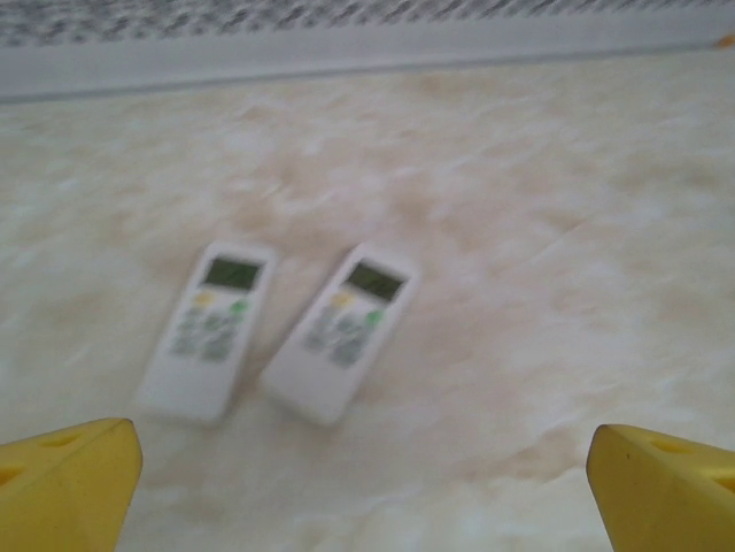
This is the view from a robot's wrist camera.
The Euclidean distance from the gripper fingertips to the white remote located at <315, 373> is 20.2 cm.
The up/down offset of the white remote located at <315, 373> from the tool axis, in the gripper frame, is 11.0 cm down.
